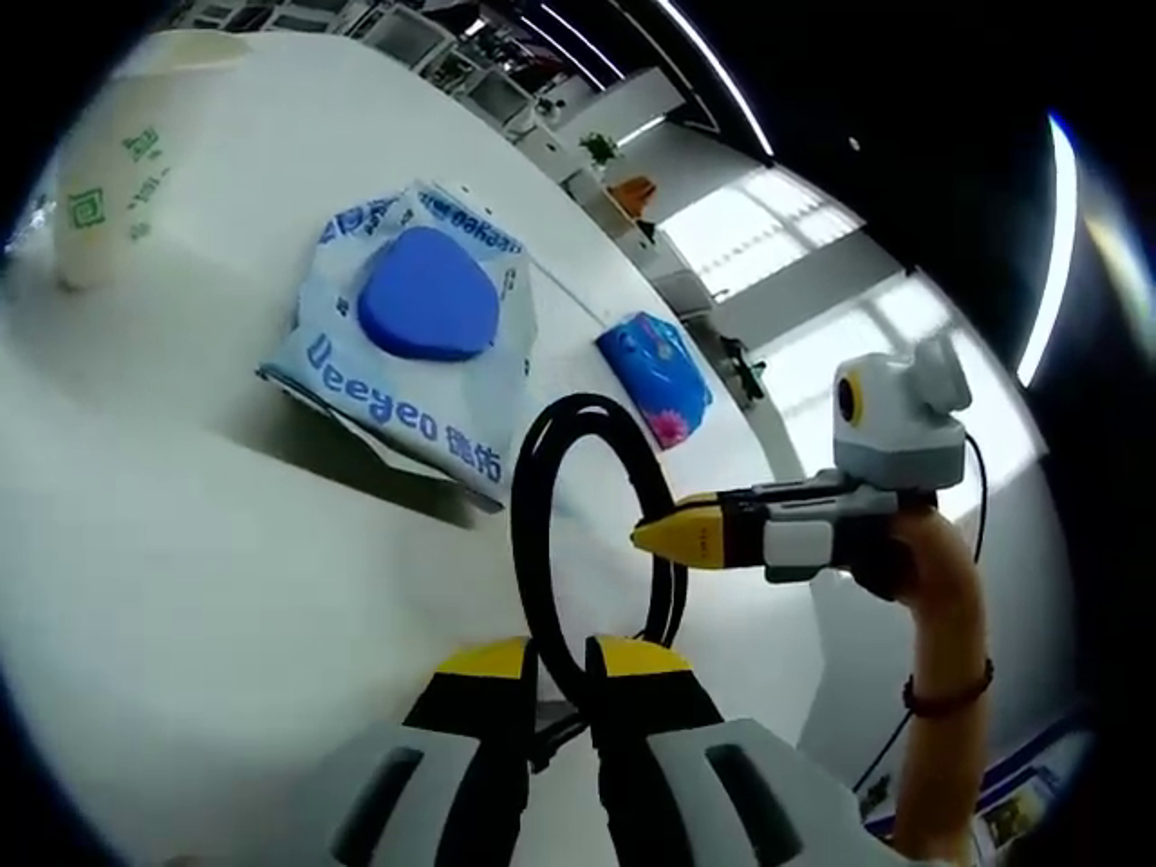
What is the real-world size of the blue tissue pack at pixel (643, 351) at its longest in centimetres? 12.8 centimetres
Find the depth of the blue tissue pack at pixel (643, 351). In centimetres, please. 34.8 centimetres
